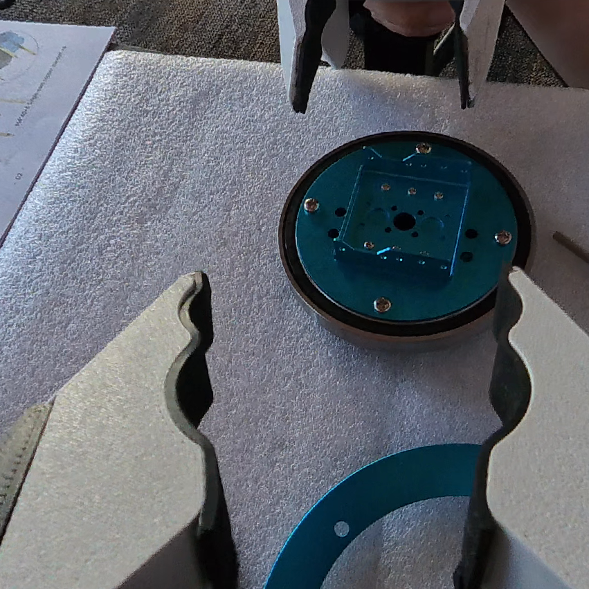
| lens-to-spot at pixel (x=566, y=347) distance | 0.097 m |
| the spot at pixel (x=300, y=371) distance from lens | 0.200 m |
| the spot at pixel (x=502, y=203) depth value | 0.199 m |
